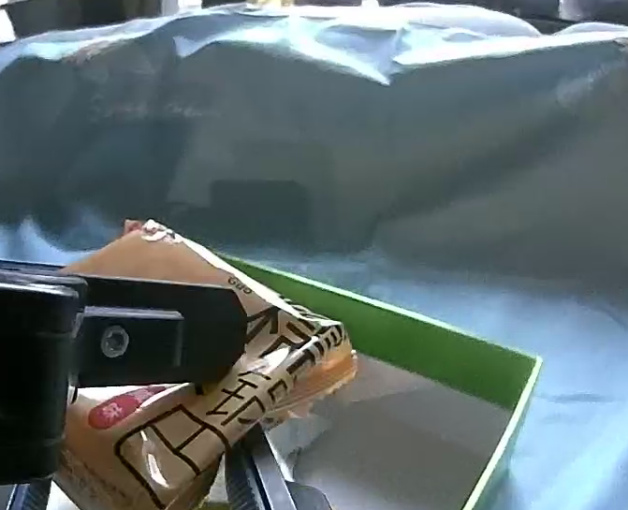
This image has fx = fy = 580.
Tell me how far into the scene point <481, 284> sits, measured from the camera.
roughly 44.4 cm
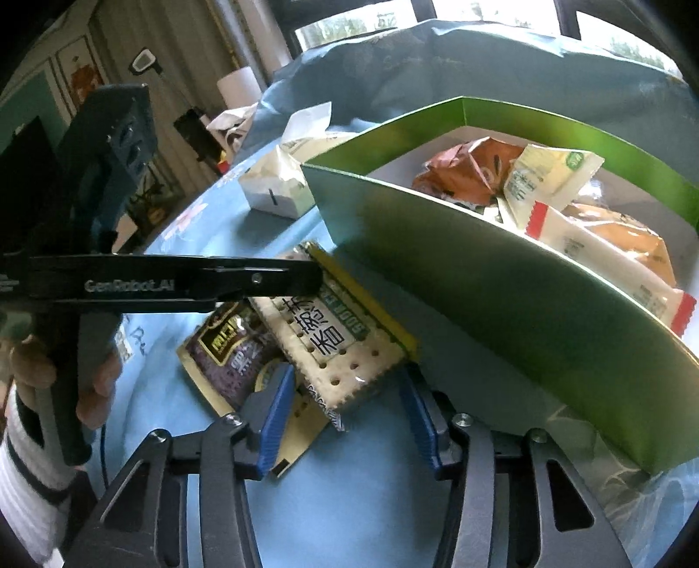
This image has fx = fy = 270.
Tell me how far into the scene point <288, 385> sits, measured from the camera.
roughly 10.1 cm
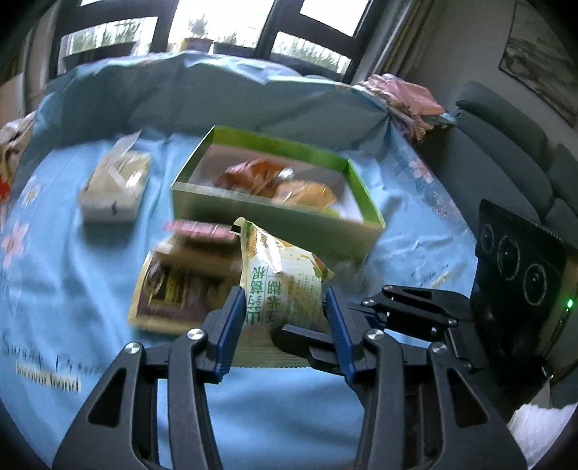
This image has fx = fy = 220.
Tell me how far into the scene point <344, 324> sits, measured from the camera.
roughly 8.3 cm
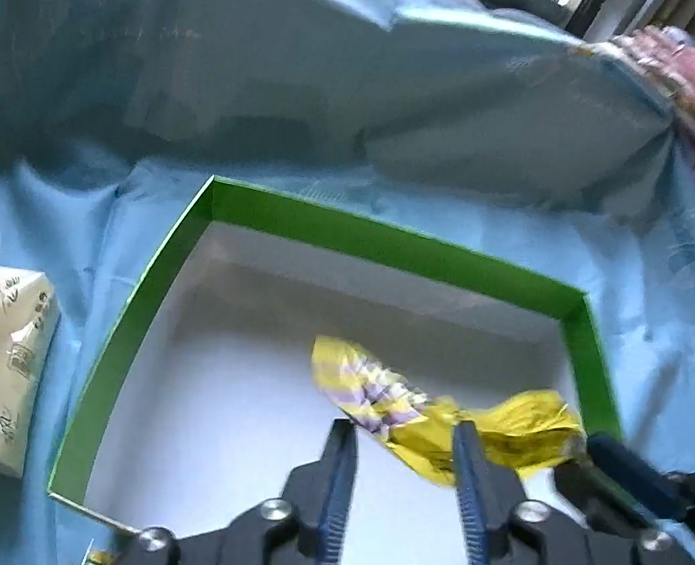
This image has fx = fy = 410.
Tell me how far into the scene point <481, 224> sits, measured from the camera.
roughly 39.2 cm
